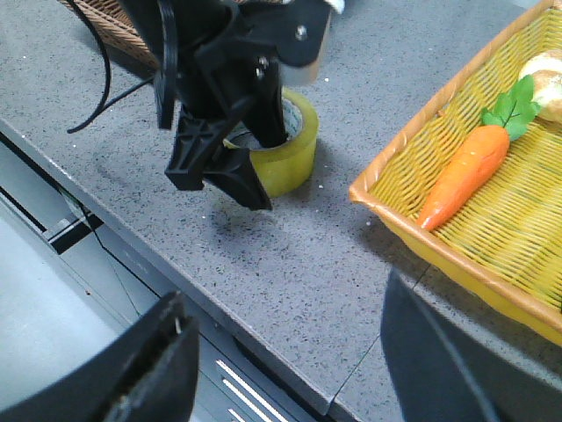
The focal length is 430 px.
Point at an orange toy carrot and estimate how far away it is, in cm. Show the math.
Position in the image: (483, 153)
Opposite edges: (464, 142), (498, 167)
Size in the image = sqrt((498 - 464)**2 + (167 - 142)**2) = 42 px
True size ~ 3.6 cm
Distance = focal length * true size / size in the image = 430 * 3.6 / 42 = 36.9 cm
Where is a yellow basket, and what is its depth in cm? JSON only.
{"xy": [498, 248], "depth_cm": 36.3}
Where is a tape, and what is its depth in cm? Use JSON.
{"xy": [284, 166], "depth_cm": 37.3}
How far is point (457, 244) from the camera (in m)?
0.363
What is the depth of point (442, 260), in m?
0.299
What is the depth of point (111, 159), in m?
0.426
